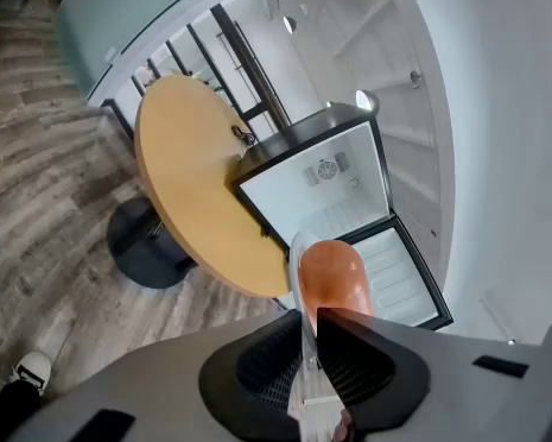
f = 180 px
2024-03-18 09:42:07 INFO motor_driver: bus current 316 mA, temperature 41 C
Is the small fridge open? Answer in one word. Yes
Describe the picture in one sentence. A tilted view shows a gripper holding a clear item with an orange-brown object in front of an open, dark-framed mini fridge on a round table, in a room with a wood-look floor.
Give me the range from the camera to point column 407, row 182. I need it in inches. About 138.5 inches
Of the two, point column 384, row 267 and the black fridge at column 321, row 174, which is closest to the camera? Point column 384, row 267
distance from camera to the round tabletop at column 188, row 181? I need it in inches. About 16.3 inches
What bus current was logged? 316 mA
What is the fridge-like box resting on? It is resting on a round, light wood-coloured tabletop.
